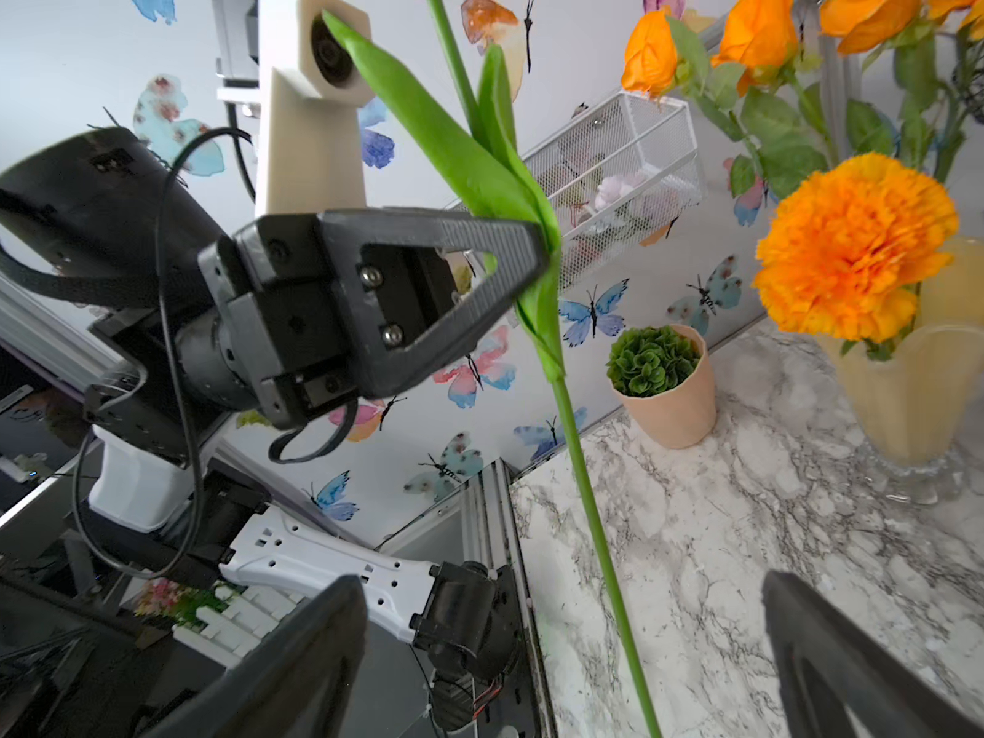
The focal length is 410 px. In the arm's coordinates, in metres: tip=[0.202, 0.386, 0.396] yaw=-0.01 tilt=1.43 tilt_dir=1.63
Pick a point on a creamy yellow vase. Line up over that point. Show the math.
Creamy yellow vase: pixel (910, 393)
Where the gripper would land: below the picture
Offset right in the picture ≈ 0.193 m
Offset up in the picture ≈ 0.199 m
Picture right, in the arm's axes = (cos(yaw), sin(yaw)) = (cos(-0.01), sin(-0.01)) = (1.000, -0.010)
Picture up, in the arm's axes = (-sin(yaw), cos(yaw)) = (0.010, 1.000)
Move = offset right * picture right + offset up * picture up = 0.193 * (1.000, -0.010) + 0.199 * (0.010, 1.000) = (0.195, 0.197) m
Target = tip + move = (0.202, 0.386) + (0.195, 0.197) = (0.397, 0.583) m
Distance to move = sqrt(0.195^2 + 0.197^2) = 0.277 m
Already lined up (within 0.02 m)? 0.277 >= 0.02, so no
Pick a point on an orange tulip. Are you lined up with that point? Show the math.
Orange tulip: pixel (652, 57)
Where the gripper would land: below the picture
Offset right in the picture ≈ 0.118 m
Offset up in the picture ≈ 0.427 m
Picture right, in the arm's axes = (cos(yaw), sin(yaw)) = (cos(-0.01), sin(-0.01)) = (1.000, -0.010)
Picture up, in the arm's axes = (-sin(yaw), cos(yaw)) = (0.010, 1.000)
Move = offset right * picture right + offset up * picture up = 0.118 * (1.000, -0.010) + 0.427 * (0.010, 1.000) = (0.122, 0.426) m
Target = tip + move = (0.202, 0.386) + (0.122, 0.426) = (0.324, 0.812) m
Distance to move = sqrt(0.122^2 + 0.426^2) = 0.443 m
Lined up (within 0.02 m)? 0.443 >= 0.02, so no
